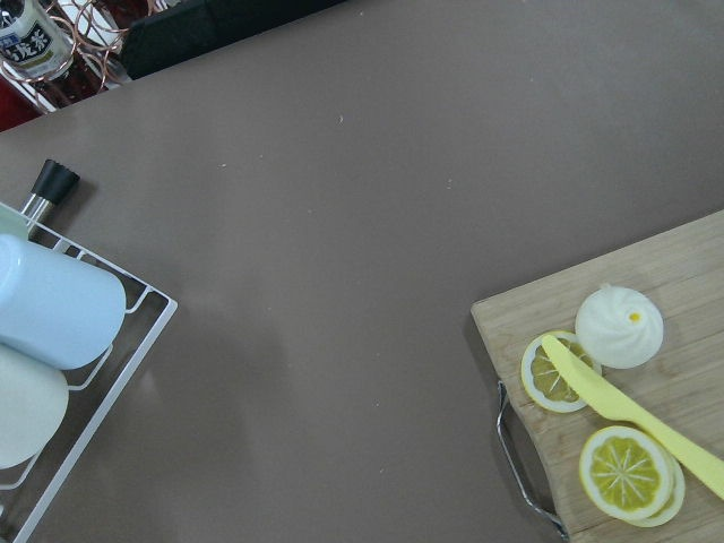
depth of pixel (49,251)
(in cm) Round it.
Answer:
34 cm
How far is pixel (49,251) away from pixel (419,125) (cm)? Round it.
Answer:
32 cm
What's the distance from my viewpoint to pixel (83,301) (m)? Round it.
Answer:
0.34 m
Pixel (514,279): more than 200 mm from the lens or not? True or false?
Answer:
true
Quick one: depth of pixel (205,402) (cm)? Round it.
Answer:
43 cm
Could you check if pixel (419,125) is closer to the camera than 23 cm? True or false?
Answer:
false
